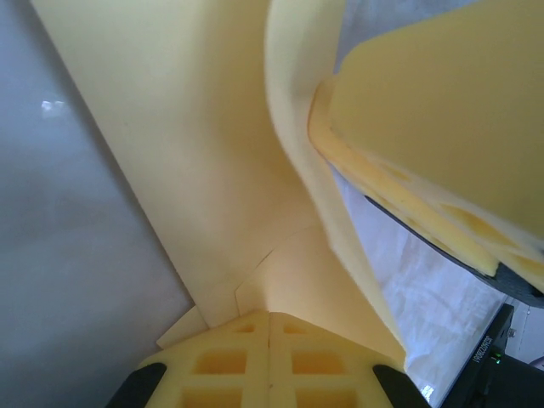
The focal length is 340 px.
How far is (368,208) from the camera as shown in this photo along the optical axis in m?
0.122

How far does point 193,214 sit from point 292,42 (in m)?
0.048

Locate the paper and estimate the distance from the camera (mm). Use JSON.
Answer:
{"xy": [195, 153], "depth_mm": 70}

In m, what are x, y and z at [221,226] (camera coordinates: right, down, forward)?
(-0.010, 0.005, 0.078)

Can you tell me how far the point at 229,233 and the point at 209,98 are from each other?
0.031 meters

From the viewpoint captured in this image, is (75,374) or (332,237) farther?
(332,237)

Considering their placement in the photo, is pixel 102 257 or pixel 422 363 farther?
pixel 422 363

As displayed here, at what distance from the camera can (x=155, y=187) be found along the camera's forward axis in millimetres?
65

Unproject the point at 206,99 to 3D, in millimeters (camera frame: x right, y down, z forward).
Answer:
(-12, -22, 69)

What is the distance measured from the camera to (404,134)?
0.048 m

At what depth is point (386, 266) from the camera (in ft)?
0.471

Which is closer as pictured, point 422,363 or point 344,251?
point 344,251

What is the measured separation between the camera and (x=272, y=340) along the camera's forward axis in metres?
0.073

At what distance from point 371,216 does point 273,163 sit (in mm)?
57

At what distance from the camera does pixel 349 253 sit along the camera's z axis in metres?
0.119

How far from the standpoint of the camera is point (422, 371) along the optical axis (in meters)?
0.216

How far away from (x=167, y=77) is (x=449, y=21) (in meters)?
0.046

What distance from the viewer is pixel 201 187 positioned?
72mm
